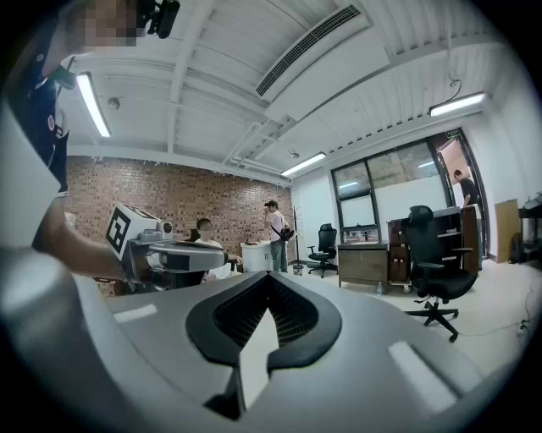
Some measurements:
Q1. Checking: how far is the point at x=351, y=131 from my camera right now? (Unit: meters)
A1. about 2.123 meters

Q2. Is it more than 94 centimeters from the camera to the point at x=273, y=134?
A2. yes

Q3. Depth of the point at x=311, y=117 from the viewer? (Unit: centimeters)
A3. about 161.1 centimeters

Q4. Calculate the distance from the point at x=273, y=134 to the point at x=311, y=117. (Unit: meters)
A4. about 0.821 meters

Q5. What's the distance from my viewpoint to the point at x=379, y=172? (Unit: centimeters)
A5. about 234.9 centimeters

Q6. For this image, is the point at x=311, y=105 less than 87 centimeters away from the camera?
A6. no

